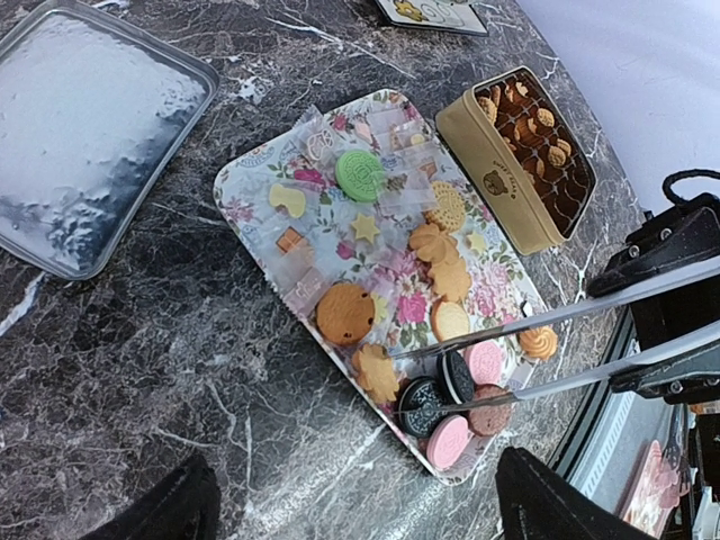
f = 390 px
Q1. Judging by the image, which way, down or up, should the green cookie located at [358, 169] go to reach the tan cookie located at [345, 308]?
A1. down

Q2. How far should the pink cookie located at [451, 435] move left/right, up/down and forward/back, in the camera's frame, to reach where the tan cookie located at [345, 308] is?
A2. left by 80 mm; up by 100 mm; back by 10 mm

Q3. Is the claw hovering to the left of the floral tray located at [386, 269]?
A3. yes

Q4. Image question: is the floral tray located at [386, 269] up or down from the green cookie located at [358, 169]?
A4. down

